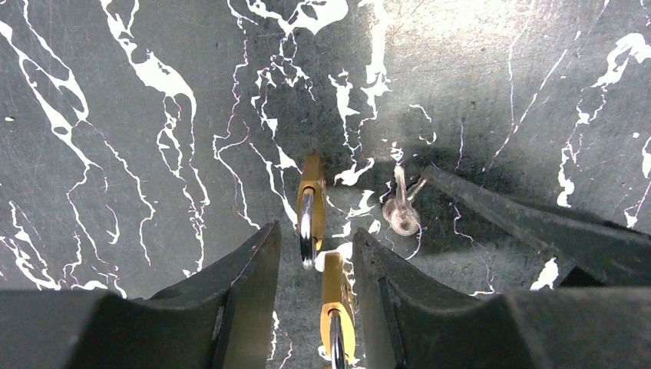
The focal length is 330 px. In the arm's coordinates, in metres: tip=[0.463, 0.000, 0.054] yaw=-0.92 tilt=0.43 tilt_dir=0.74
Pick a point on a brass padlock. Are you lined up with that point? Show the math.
Brass padlock: pixel (310, 201)
Going straight down, the gripper lands at: (314, 227)
Offset right in the picture ~ -0.001 m
Offset up in the picture ~ 0.016 m
Picture right, in the arm's axes = (cos(yaw), sin(yaw)) = (cos(-0.92), sin(-0.92)) = (0.606, -0.796)
Picture up, in the arm's axes = (-sin(yaw), cos(yaw)) = (0.796, 0.606)
Move = offset right * picture right + offset up * picture up = -0.001 * (0.606, -0.796) + 0.016 * (0.796, 0.606) = (0.012, 0.010) m
Goal = tip + move = (0.463, 0.000) + (0.012, 0.010) = (0.475, 0.010) m
Distance to move = sqrt(0.012**2 + 0.010**2) = 0.016 m
Lined up (within 0.02 m)? 0.016 < 0.02, so yes
